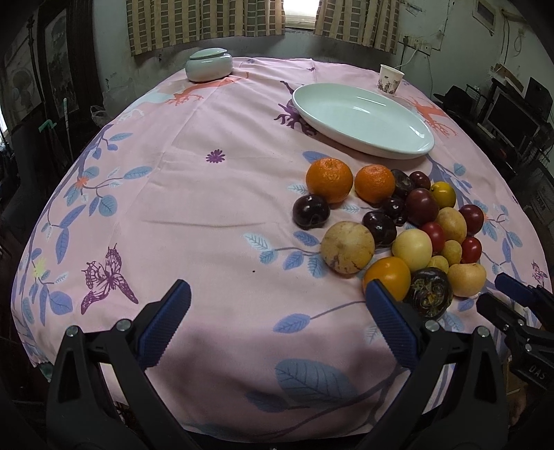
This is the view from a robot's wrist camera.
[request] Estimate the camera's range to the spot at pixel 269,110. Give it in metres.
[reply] 0.335 m
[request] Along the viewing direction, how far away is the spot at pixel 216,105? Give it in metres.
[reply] 0.355 m
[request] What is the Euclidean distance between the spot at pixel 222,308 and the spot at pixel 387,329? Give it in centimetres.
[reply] 11.1 cm
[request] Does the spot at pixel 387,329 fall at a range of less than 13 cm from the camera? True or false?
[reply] true
